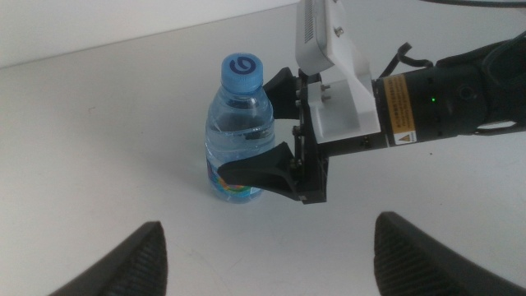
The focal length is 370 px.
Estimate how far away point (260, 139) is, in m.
0.317
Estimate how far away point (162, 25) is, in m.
0.541
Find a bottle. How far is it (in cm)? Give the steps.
Location: (240, 123)
Edge pixels: (205, 127), (274, 127)
Apparent size = 274 - 205 = 69 px
Physical size ≈ 5.8 cm
Distance = focal length * physical size / apparent size = 370 * 5.8 / 69 = 31.1 cm
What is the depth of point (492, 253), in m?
0.366
